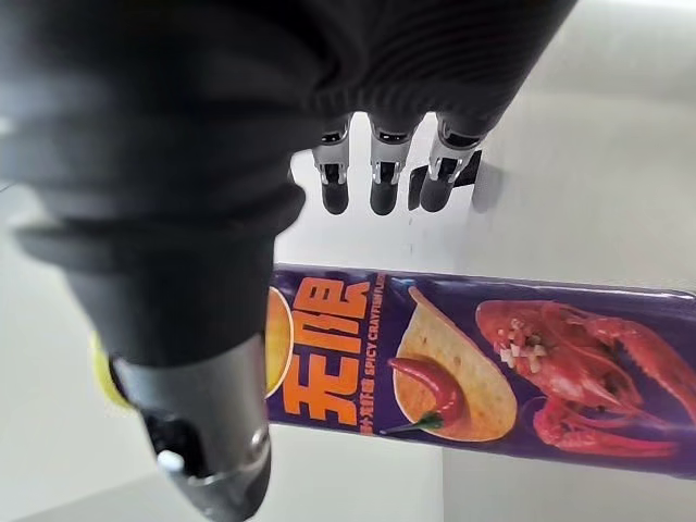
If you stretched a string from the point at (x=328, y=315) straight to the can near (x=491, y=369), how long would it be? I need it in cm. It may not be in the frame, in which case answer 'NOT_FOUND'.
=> around 5.2cm
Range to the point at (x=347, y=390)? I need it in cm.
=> around 10.5cm
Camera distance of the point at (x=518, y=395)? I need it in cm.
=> around 9.8cm
